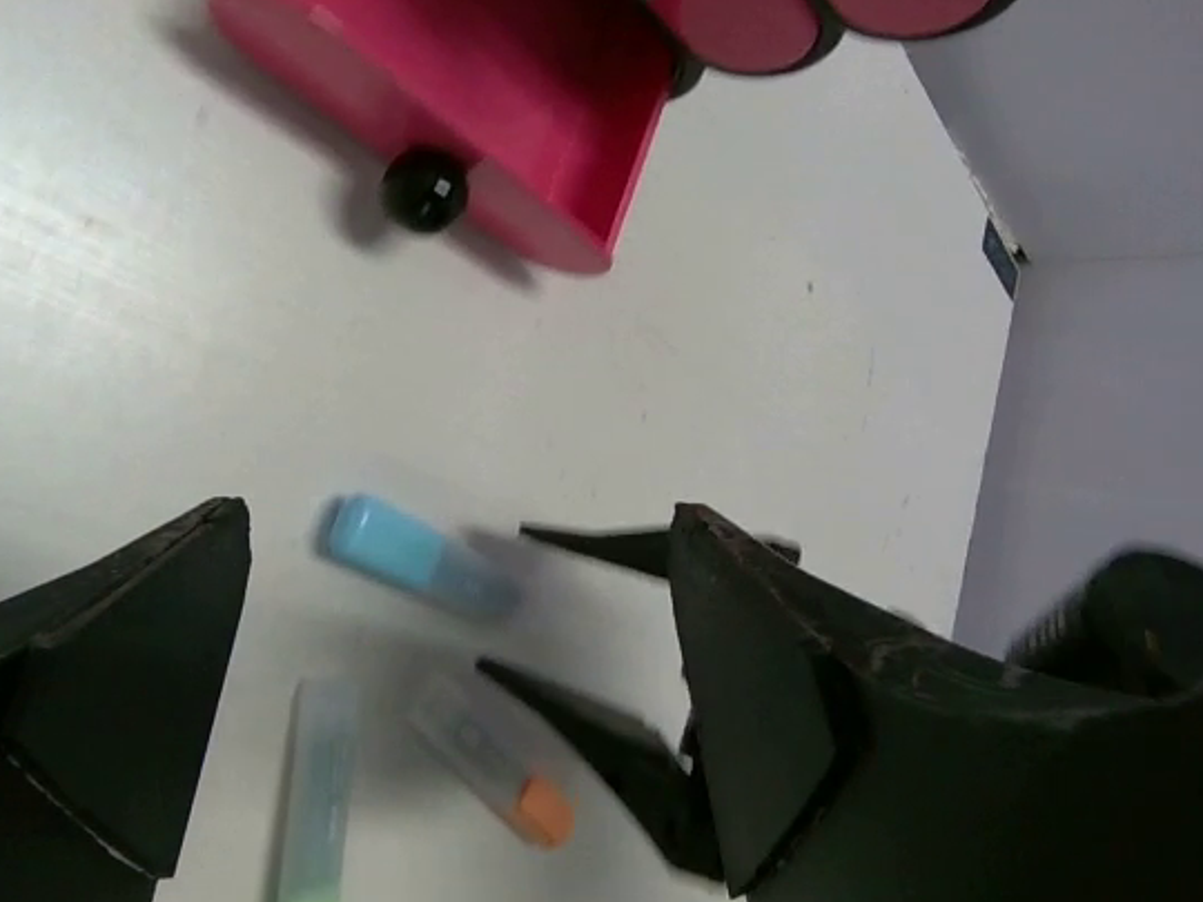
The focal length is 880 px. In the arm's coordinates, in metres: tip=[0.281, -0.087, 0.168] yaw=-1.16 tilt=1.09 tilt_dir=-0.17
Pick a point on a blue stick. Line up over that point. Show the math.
Blue stick: at (415, 555)
Where the gripper would land: (90, 459)
Offset right in the image ~ 0.111 m
Offset up in the image ~ -0.042 m
Image right, in the arm's axes = (cos(yaw), sin(yaw)) = (cos(-1.16), sin(-1.16)) = (0.399, -0.917)
Image up, in the arm's axes = (-sin(yaw), cos(yaw)) = (0.917, 0.399)
Move = offset right * image right + offset up * image up = 0.111 * (0.399, -0.917) + (-0.042) * (0.917, 0.399) = (0.006, -0.119) m
Target = tip + move = (0.281, -0.087) + (0.006, -0.119) = (0.287, -0.206) m
Length of the move = sqrt(0.006**2 + (-0.119)**2) = 0.119 m
Lined up to begin with (within 0.02 m)? 0.119 >= 0.02, so no
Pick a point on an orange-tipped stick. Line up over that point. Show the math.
Orange-tipped stick: at (500, 760)
Where the gripper would land: (90, 459)
Offset right in the image ~ 0.160 m
Offset up in the image ~ -0.138 m
Image right, in the arm's axes = (cos(yaw), sin(yaw)) = (cos(-1.16), sin(-1.16)) = (0.399, -0.917)
Image up, in the arm's axes = (-sin(yaw), cos(yaw)) = (0.917, 0.399)
Move = offset right * image right + offset up * image up = 0.160 * (0.399, -0.917) + (-0.138) * (0.917, 0.399) = (-0.063, -0.202) m
Target = tip + move = (0.281, -0.087) + (-0.063, -0.202) = (0.218, -0.289) m
Length of the move = sqrt((-0.063)**2 + (-0.202)**2) = 0.212 m
Lined up to begin with (within 0.02 m)? 0.212 >= 0.02, so no
